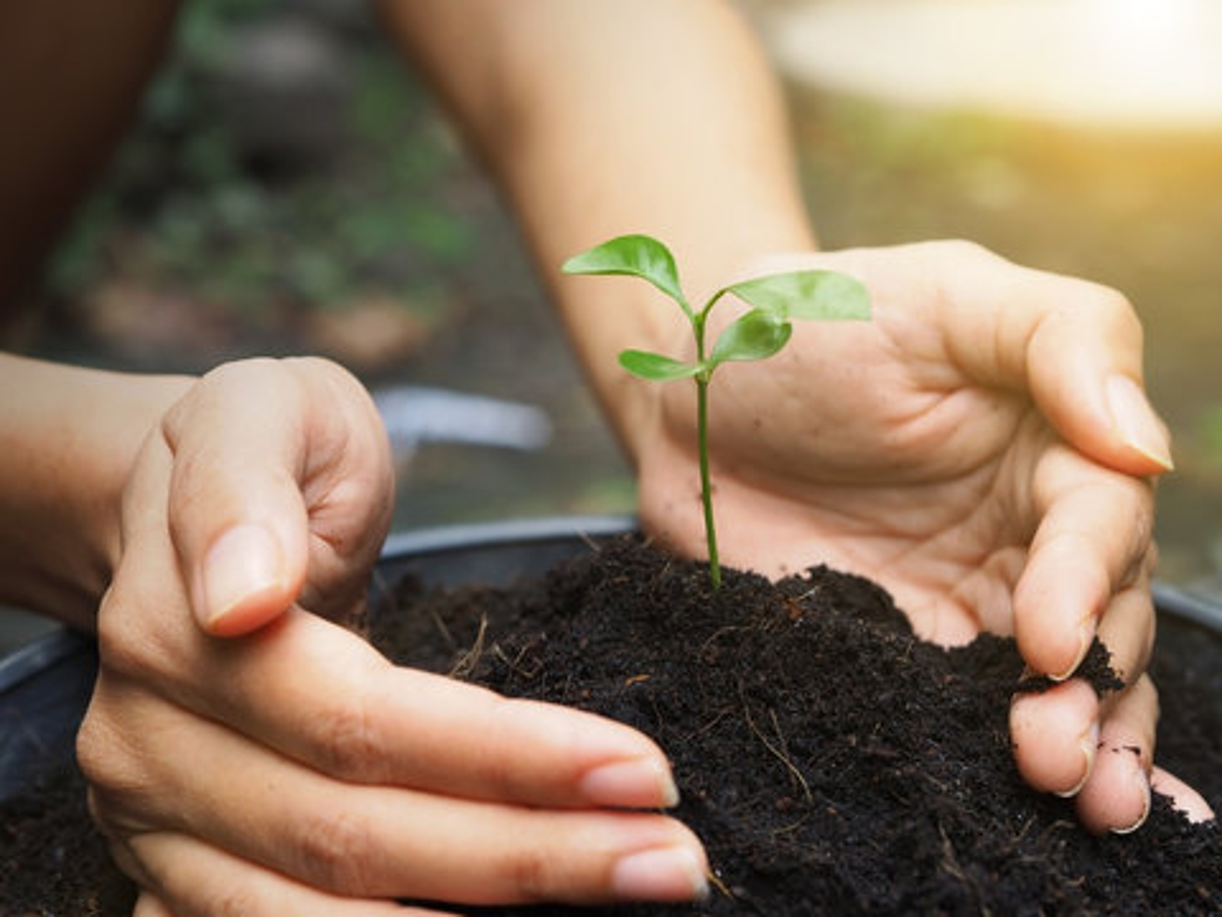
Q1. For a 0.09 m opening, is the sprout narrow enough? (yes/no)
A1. Yes

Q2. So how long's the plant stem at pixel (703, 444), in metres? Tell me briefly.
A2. Probably 0.048 m.

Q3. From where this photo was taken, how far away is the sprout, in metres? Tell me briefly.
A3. 0.329 m or so.

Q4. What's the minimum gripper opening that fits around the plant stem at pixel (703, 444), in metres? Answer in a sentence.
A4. It measures about 0.002 m.

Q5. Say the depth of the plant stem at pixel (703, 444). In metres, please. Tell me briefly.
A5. Around 0.331 m.

